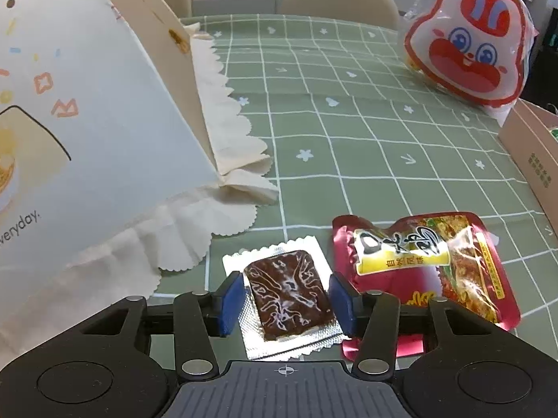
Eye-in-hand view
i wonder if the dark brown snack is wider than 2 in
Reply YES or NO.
NO
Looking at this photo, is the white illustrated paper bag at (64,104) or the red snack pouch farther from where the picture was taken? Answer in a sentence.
The red snack pouch is deeper.
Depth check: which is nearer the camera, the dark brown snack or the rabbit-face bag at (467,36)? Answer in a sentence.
Pretty sure it's the dark brown snack.
